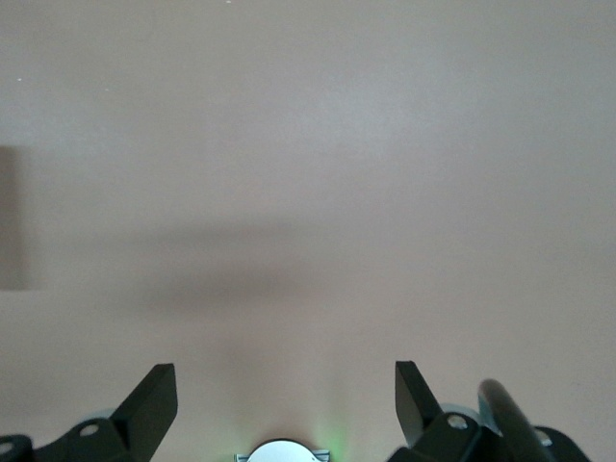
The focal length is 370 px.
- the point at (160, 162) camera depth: 626 mm
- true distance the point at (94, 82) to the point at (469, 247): 691 mm
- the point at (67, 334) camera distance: 682 mm
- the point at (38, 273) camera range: 660 mm
